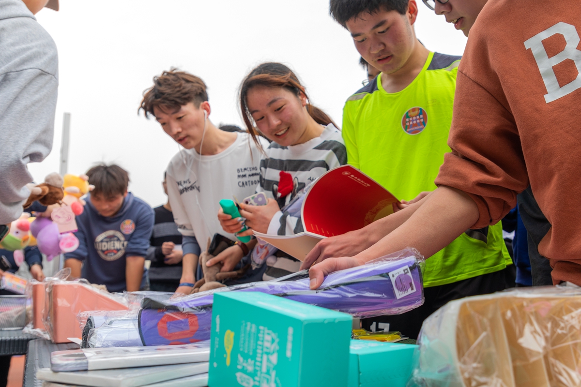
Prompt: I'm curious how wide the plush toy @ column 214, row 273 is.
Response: 0.15 m.

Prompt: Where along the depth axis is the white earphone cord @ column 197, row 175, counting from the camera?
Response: 1.91 m.

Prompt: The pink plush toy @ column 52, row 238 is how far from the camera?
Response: 2.06 m.

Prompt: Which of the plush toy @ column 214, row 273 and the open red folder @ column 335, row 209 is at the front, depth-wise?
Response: The open red folder.

